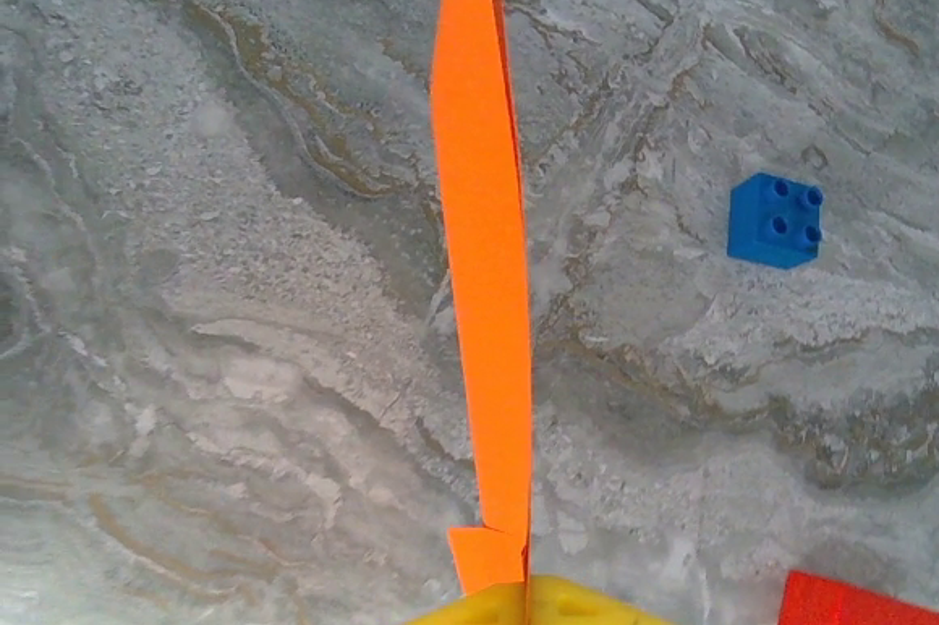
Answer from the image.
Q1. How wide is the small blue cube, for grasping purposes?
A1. 36 millimetres

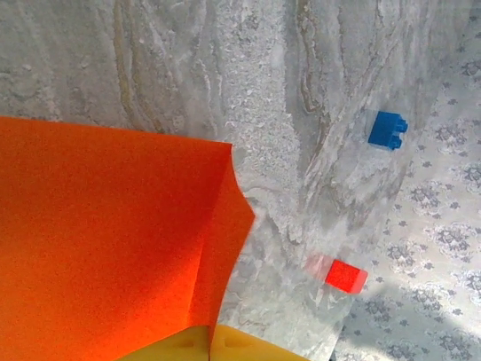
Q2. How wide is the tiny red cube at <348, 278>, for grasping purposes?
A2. 28 millimetres

